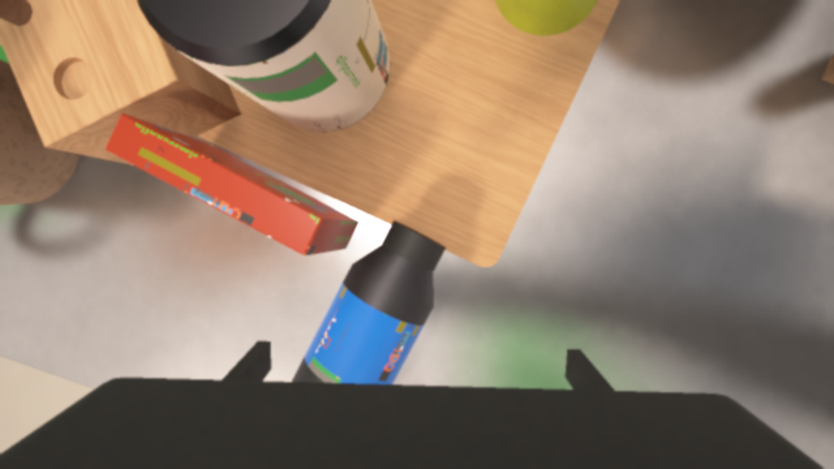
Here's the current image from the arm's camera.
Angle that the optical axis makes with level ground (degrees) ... 85°
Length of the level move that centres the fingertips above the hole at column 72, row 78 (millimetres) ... 195 millimeters
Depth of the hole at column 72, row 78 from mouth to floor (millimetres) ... 5 millimeters
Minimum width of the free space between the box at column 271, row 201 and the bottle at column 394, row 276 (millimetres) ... 11 millimeters
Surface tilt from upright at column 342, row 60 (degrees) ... 0°
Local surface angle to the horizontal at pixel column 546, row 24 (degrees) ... 90°
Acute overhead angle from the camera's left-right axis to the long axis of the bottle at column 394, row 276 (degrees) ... 62°
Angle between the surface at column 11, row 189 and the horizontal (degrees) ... 84°
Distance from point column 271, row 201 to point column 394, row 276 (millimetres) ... 64 millimeters
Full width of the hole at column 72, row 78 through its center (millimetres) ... 19 millimeters
